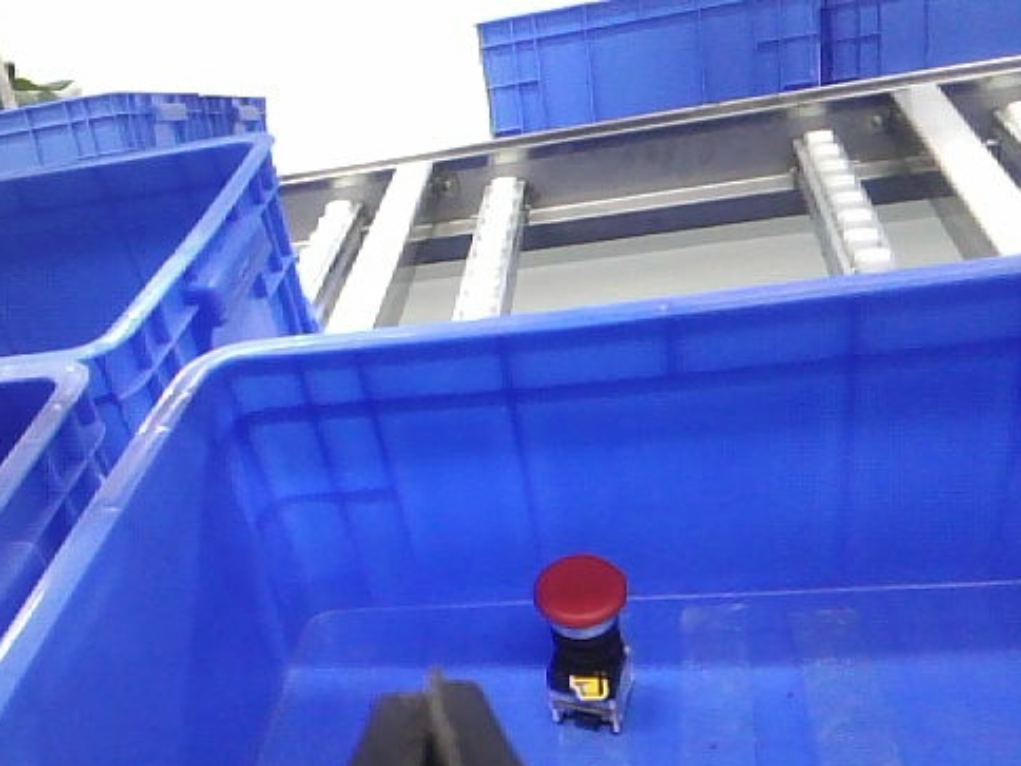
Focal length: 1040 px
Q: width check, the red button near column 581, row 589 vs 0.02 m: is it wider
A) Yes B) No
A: A
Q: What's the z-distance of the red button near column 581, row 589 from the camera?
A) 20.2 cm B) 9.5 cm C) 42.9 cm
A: C
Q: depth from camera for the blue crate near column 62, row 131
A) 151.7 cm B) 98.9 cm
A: A
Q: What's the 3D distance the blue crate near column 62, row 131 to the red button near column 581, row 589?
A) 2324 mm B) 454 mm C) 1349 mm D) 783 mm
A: C
